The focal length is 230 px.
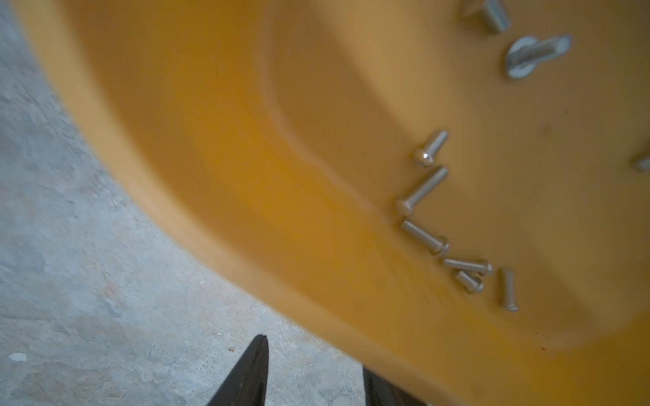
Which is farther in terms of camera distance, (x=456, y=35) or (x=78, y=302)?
(x=78, y=302)

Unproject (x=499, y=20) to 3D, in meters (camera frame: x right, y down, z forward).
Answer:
(0.063, -0.062, 0.078)

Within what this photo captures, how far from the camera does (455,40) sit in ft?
0.269

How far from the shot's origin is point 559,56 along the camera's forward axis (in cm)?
8.4

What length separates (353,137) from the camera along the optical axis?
92mm

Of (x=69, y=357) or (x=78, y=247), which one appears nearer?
(x=78, y=247)

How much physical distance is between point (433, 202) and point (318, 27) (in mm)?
80

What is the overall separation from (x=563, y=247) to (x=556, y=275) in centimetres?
1.4

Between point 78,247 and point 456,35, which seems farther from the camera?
point 78,247

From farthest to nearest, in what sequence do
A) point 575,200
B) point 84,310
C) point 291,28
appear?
point 84,310
point 575,200
point 291,28

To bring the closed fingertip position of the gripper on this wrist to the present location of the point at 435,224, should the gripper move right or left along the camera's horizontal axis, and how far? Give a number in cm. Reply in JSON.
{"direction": "right", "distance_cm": 5.5}

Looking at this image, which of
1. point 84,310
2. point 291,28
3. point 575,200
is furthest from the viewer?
point 84,310

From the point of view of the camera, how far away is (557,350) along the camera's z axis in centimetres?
11.9

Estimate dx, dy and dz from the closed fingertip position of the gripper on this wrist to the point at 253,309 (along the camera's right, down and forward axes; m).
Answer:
(-0.035, -0.002, 0.030)

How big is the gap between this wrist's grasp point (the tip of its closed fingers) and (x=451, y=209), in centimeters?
8.1

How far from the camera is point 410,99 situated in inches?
3.48

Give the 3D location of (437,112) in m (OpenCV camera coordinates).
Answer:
(0.048, -0.038, 0.090)

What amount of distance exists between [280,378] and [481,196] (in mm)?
147

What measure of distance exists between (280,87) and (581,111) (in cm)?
11.9

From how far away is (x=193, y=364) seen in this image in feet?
0.453

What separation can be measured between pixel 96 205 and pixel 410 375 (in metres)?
0.142

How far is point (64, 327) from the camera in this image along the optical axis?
0.416ft

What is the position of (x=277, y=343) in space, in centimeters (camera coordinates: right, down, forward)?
(-2.2, 7.0, 13.4)

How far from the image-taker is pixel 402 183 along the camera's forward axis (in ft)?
0.324

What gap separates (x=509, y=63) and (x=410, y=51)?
0.122 feet

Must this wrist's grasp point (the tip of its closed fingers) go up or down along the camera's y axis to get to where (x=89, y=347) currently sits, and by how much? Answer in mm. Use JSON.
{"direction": "down", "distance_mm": 21}

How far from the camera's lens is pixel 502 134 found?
93mm
